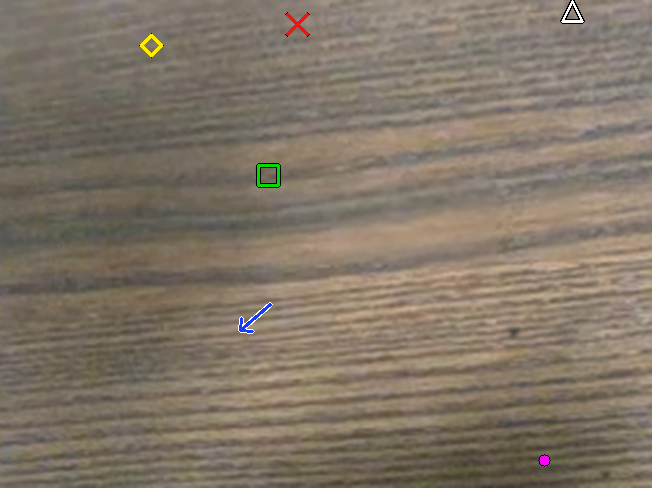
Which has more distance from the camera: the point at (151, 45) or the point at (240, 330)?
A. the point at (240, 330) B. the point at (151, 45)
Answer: B
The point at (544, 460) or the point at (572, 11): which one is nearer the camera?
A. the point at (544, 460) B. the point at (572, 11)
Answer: A
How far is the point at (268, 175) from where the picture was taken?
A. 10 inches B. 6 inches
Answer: B
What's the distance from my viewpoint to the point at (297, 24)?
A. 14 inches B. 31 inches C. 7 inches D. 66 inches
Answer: C
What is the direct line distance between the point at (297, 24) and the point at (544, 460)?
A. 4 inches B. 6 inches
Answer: A
